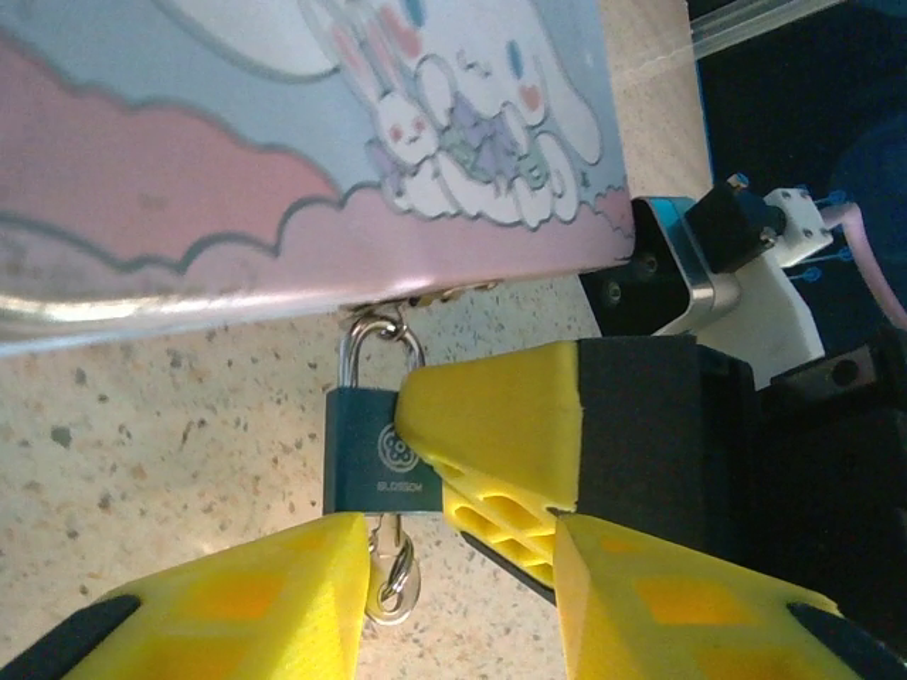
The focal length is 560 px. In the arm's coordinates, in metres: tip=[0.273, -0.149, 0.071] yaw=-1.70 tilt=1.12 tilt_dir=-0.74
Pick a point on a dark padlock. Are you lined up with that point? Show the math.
Dark padlock: pixel (376, 475)
Going straight down, the gripper lands at: (368, 546)
Offset right in the image ~ -0.002 m
Offset up in the image ~ 0.013 m
Image right, in the arm's axes = (cos(yaw), sin(yaw)) = (cos(-1.70), sin(-1.70)) = (-0.129, -0.992)
Image up, in the arm's axes = (-sin(yaw), cos(yaw)) = (0.992, -0.129)
Move = offset right * image right + offset up * image up = -0.002 * (-0.129, -0.992) + 0.013 * (0.992, -0.129) = (0.013, 0.000) m
Target = tip + move = (0.273, -0.149) + (0.013, 0.000) = (0.286, -0.149) m
Distance to move = sqrt(0.013**2 + 0.000**2) = 0.013 m
Lined up (within 0.02 m)? 0.013 < 0.02, so yes
